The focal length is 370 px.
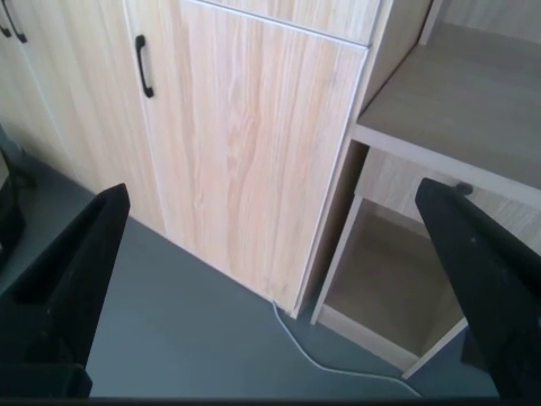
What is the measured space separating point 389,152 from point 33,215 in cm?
116.7

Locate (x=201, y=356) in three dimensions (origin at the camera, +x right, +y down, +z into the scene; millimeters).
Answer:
(-186, 412, 966)

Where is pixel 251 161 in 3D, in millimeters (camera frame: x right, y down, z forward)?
(-37, -77, 710)

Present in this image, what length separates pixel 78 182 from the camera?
117.7 cm

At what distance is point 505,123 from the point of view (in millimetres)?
587

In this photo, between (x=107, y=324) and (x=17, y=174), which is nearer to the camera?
(x=107, y=324)

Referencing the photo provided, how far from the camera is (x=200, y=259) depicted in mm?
1150

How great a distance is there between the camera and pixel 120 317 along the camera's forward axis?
101.4 cm

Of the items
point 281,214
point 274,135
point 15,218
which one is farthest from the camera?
point 15,218

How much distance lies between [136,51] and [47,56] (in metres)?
0.341

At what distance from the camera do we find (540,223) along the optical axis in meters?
0.536

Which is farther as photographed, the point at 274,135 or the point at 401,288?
the point at 401,288

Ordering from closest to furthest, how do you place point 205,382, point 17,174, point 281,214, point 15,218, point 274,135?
point 274,135, point 281,214, point 205,382, point 15,218, point 17,174

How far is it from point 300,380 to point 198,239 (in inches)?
17.72

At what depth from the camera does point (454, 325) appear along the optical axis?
768 mm

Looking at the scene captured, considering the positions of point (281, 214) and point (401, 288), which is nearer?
point (281, 214)

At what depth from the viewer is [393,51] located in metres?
0.592

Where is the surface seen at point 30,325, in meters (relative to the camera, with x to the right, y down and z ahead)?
(-0.049, 0.025, 0.071)

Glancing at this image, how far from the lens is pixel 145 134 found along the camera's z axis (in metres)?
0.823

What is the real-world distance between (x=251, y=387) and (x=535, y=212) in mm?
730

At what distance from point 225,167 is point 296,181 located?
159 mm

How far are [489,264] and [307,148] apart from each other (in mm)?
540

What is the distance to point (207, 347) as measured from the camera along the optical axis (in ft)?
3.223
